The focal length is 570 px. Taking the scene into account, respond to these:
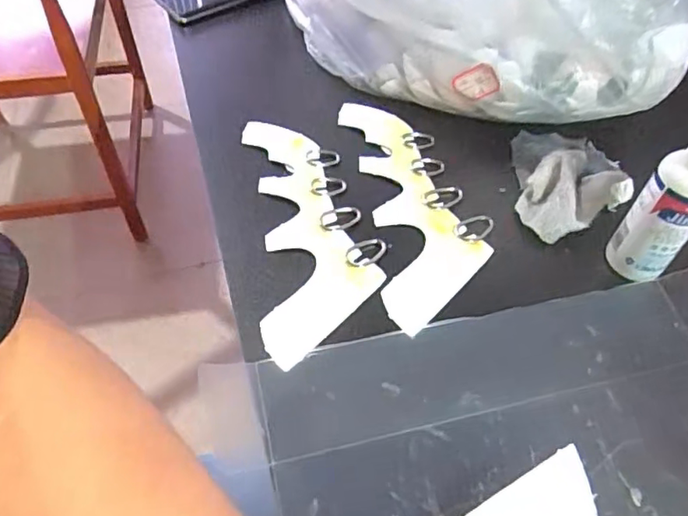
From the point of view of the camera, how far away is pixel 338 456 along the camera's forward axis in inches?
12.55

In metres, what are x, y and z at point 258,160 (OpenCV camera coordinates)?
(-0.071, -0.080, 0.462)

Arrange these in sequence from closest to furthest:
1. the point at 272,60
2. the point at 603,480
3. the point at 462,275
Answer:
the point at 603,480, the point at 462,275, the point at 272,60

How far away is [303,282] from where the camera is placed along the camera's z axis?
1.263 ft

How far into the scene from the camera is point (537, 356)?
14.02 inches

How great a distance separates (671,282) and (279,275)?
0.263 meters

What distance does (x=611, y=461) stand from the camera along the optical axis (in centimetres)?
32.0

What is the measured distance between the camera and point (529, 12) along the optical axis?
441 millimetres

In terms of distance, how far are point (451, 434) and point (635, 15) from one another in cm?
33.8

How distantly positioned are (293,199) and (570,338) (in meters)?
0.216

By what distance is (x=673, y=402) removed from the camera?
0.343 meters

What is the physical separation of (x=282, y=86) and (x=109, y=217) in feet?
2.764

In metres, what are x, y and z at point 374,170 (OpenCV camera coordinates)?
(0.024, -0.070, 0.452)

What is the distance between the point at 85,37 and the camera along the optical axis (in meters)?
1.484

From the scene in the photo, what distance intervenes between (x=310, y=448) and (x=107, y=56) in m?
1.524

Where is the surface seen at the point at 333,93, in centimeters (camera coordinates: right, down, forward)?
(-1.0, -15.2, 51.4)

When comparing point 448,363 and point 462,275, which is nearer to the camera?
point 448,363

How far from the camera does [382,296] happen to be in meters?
0.383

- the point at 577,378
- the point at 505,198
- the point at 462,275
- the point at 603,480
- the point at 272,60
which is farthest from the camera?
the point at 272,60

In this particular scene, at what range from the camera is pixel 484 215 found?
42.7cm

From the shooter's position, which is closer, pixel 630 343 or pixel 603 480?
pixel 603 480

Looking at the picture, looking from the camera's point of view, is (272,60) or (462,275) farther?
(272,60)

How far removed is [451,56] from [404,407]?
270 millimetres
